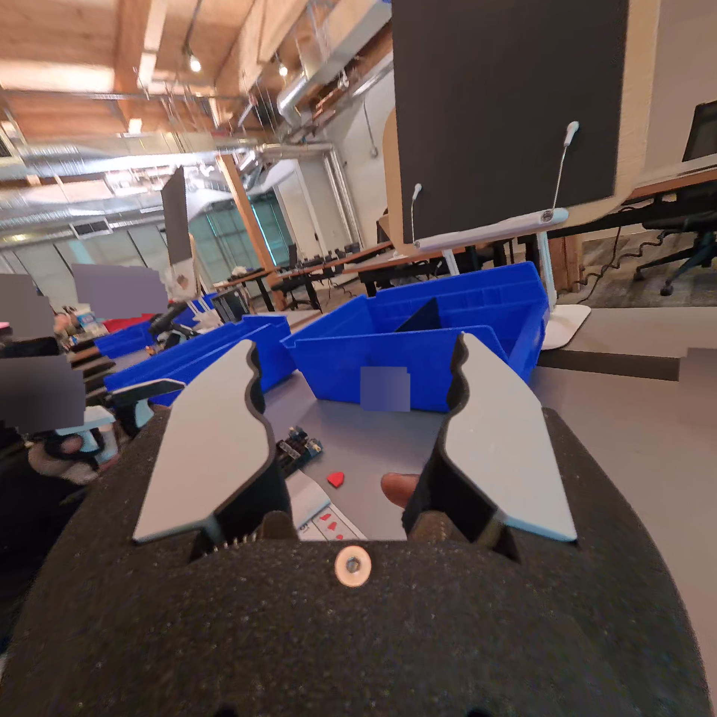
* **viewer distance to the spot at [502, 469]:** 6.9 cm.
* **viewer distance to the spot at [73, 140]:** 346.2 cm.
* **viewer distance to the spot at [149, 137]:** 393.4 cm.
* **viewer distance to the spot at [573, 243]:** 218.7 cm.
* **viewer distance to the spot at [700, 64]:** 316.3 cm.
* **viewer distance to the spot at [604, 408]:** 27.4 cm.
